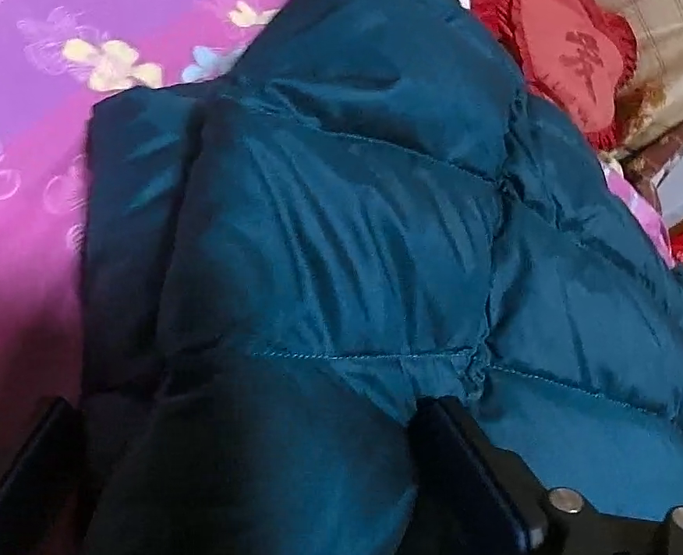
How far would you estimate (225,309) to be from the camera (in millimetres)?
81

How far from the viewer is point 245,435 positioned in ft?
0.250

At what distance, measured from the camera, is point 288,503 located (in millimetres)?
73

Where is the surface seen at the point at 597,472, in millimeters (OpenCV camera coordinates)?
(79, 57, 121)

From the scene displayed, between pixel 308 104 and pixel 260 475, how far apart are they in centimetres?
7.7

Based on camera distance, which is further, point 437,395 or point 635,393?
point 635,393

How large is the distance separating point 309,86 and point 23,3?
0.506 ft

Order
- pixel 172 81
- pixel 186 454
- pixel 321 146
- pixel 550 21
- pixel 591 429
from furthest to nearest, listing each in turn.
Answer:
pixel 550 21, pixel 172 81, pixel 591 429, pixel 321 146, pixel 186 454

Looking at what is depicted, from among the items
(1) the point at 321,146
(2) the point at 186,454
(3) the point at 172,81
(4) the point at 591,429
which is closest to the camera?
(2) the point at 186,454

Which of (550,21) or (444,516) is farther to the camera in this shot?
(550,21)

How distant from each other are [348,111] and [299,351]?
0.056 meters

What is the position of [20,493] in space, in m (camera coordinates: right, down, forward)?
(-0.055, 0.040, 0.065)

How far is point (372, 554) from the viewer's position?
8.0cm

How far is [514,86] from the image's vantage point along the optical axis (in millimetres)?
161

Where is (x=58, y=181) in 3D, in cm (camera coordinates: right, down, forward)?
(-8.8, -3.1, 13.0)

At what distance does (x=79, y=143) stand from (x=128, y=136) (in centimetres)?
4.5

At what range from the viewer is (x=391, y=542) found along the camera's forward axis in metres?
0.085

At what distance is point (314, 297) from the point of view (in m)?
0.091

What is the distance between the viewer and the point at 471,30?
15.0 cm

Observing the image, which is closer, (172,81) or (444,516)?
(444,516)

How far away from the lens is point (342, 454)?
86 millimetres

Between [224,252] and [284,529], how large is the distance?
0.159 ft

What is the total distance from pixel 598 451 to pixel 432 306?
0.075 metres
